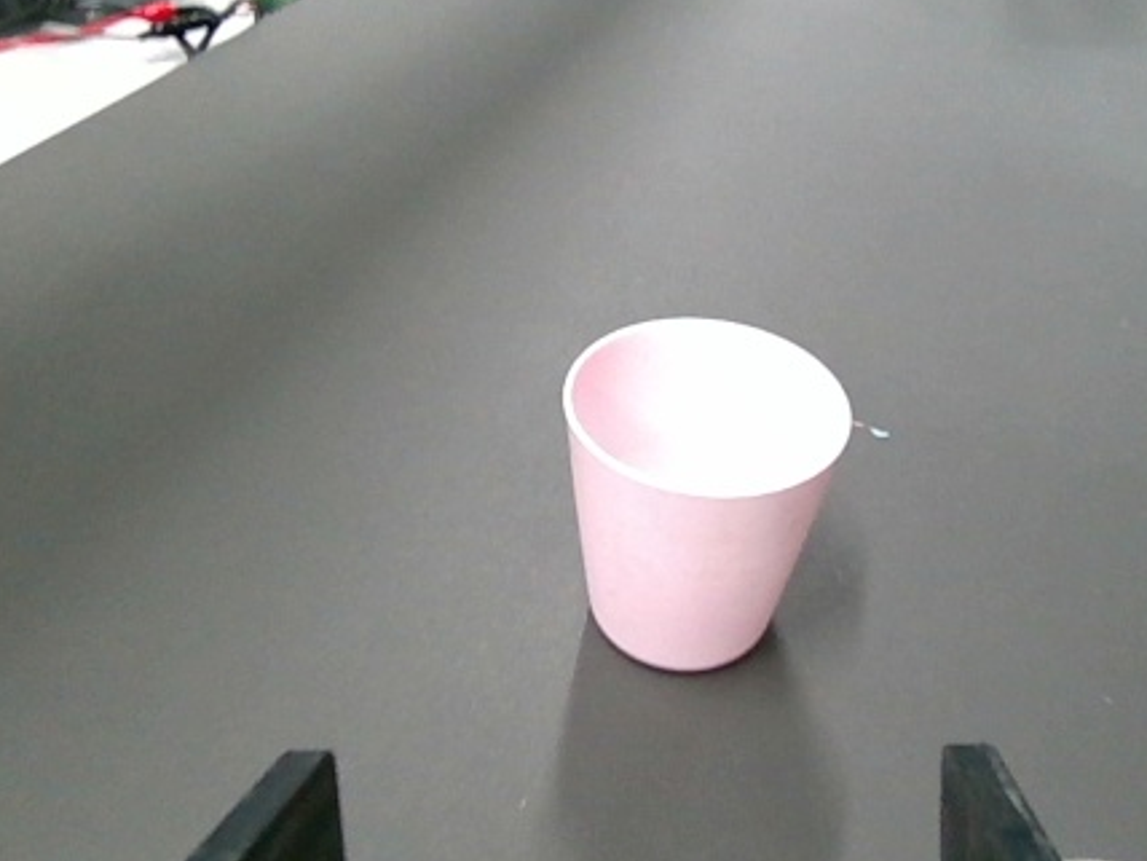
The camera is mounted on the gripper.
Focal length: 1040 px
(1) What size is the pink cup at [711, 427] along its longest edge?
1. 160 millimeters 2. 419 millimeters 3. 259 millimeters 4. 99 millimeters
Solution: 4
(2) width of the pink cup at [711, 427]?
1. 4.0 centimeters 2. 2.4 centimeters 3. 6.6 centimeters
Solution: 3
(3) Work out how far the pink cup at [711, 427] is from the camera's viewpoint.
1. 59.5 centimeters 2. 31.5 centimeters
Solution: 2
